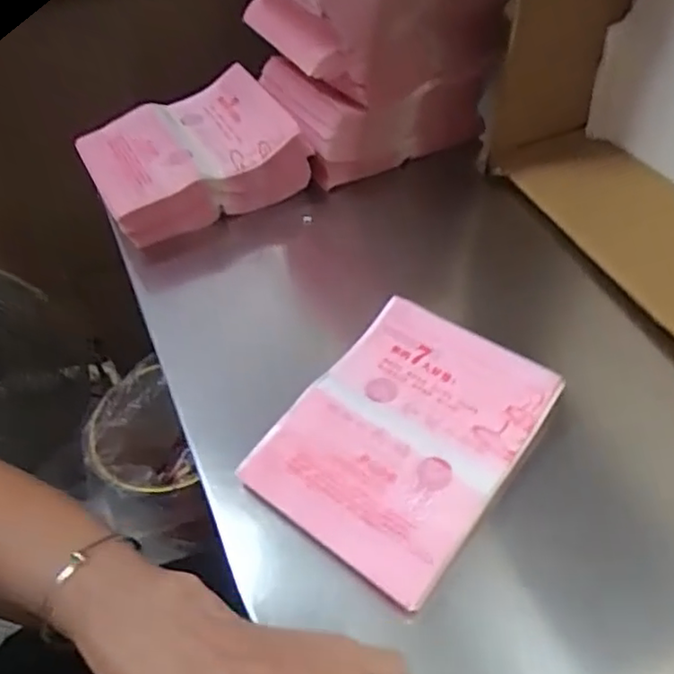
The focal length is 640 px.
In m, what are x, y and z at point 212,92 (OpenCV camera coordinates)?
(-0.109, -0.214, 0.560)

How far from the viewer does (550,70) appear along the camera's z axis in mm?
600

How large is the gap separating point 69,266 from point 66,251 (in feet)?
0.088

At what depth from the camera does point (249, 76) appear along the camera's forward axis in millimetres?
546

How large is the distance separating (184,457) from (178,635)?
2.515 ft

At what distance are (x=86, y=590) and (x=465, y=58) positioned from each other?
1.523 ft

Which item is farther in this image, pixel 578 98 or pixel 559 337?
pixel 578 98

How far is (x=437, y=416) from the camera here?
391 mm

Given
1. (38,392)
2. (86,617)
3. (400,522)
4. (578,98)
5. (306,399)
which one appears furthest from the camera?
(38,392)

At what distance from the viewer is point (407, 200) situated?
1.838 ft

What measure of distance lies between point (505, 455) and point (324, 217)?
26.6 centimetres

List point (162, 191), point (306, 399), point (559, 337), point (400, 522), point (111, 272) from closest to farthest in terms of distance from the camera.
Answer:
point (400, 522), point (306, 399), point (162, 191), point (559, 337), point (111, 272)

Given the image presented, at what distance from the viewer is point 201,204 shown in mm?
502

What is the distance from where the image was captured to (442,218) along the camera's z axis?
55.6 cm

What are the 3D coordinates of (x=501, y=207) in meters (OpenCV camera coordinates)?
(0.134, -0.106, 0.523)

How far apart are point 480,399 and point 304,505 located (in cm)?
12.4

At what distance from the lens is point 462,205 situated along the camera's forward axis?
0.548 metres

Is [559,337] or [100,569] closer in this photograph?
[100,569]

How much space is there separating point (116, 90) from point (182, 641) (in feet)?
2.234

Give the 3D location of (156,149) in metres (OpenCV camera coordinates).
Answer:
(-0.144, -0.150, 0.510)

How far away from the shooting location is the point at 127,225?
1.568 feet

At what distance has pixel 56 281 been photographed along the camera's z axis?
0.951m

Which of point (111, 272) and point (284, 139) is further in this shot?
point (111, 272)
